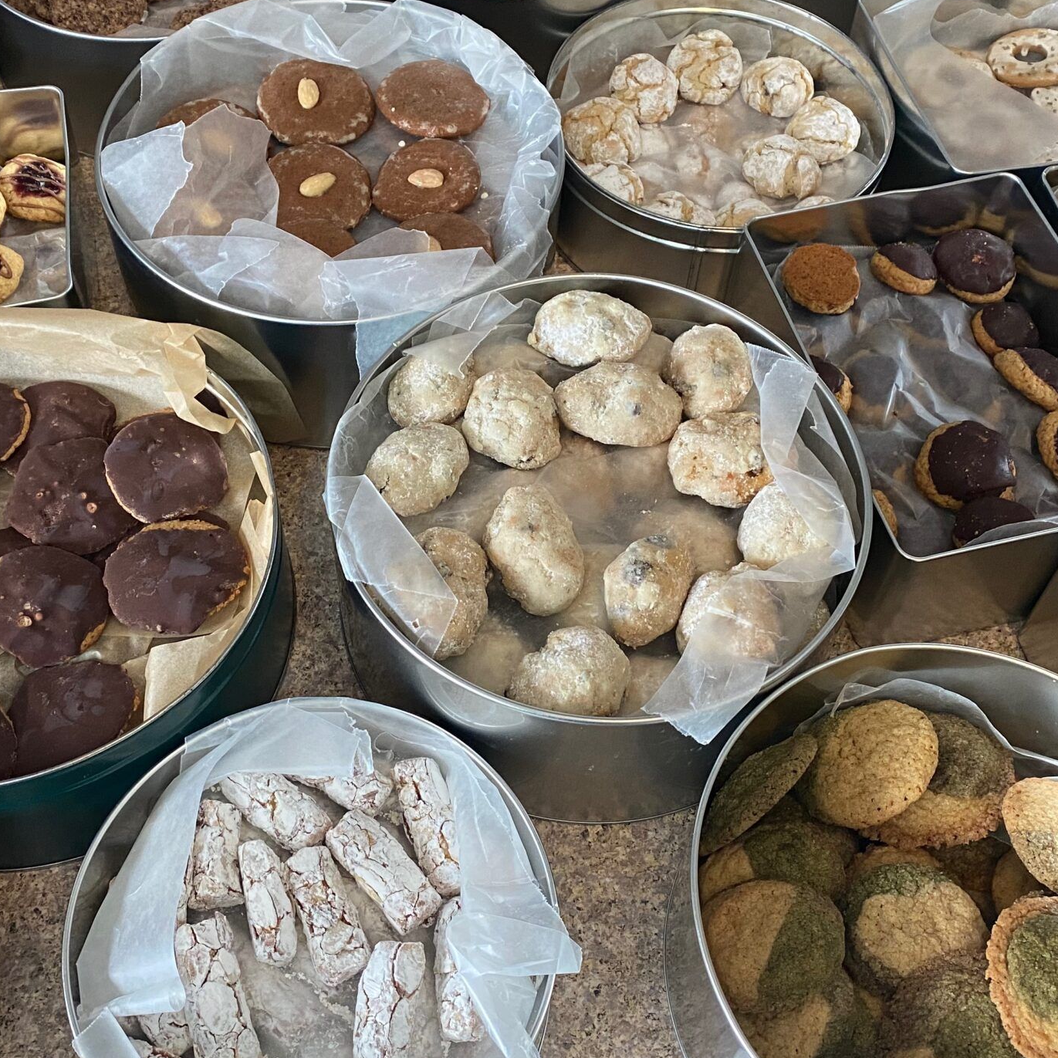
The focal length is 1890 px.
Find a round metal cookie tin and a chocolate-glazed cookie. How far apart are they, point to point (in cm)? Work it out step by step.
Round metal cookie tin: pixel (572, 740), depth ≈ 68.5 cm
Chocolate-glazed cookie: pixel (176, 574), depth ≈ 72.9 cm
Difference across the image ≈ 16.2 cm
Depth difference = 72.9 − 68.5 = 4.4 cm
Distance = √(difference across the image² + depth difference²) = √(16.2² + 4.4²) = 16.8 cm
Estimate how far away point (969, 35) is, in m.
0.999
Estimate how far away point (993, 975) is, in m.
0.650
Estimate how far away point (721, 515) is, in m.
0.777
